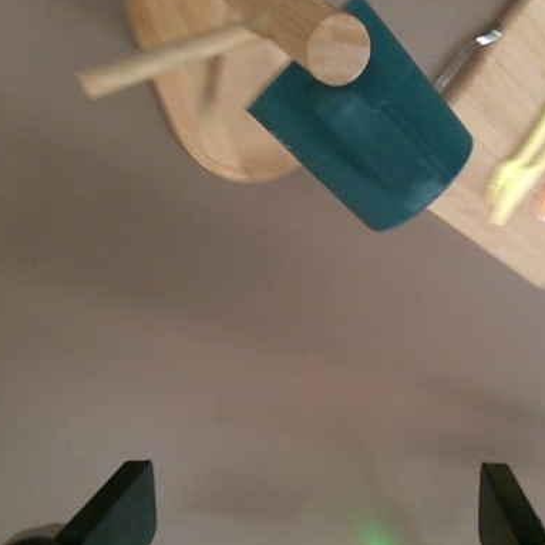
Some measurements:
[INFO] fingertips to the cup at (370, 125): 0.150m
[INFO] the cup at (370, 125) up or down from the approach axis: up
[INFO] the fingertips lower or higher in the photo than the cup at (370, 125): lower
